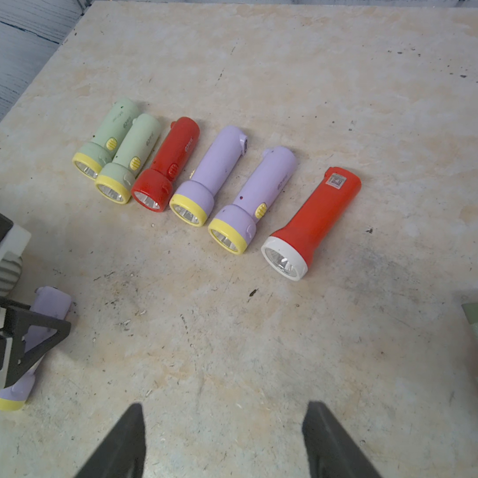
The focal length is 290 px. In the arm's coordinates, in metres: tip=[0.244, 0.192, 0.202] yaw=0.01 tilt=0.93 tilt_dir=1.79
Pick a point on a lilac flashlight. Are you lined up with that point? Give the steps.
Lilac flashlight: at (231, 226)
Where the gripper would land, going straight down: (287, 398)
Error right in the image ≈ -0.041 m
Error up in the image ≈ 0.142 m
Image right, in the arm's axes = (cos(yaw), sin(yaw)) = (cos(0.01), sin(0.01)) = (1.000, 0.010)
Image up, in the arm's axes = (-sin(yaw), cos(yaw)) = (-0.010, 1.000)
Move = error right × image right + error up × image up = -0.041 × (1.000, 0.010) + 0.142 × (-0.010, 1.000) = (-0.042, 0.142) m
New position = tip + move = (0.244, 0.192) + (-0.042, 0.142) = (0.202, 0.334) m
Distance to move = √((-0.042)² + 0.142²) = 0.148 m
Lined up (within 0.02 m)? 0.148 ≥ 0.02, so no
